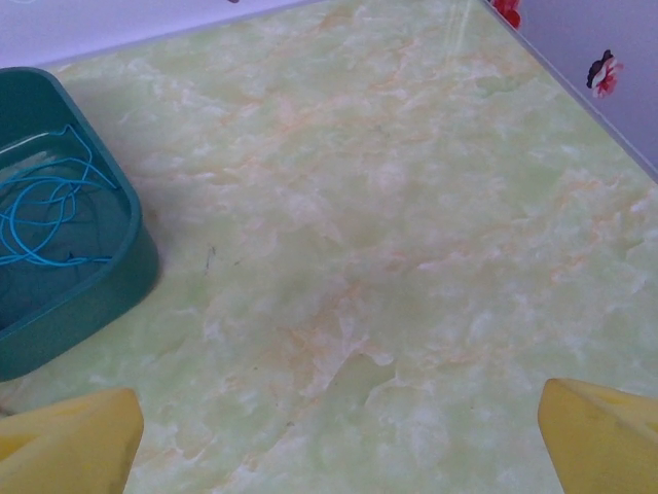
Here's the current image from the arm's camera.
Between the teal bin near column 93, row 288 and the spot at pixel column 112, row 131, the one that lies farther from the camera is the spot at pixel column 112, row 131.
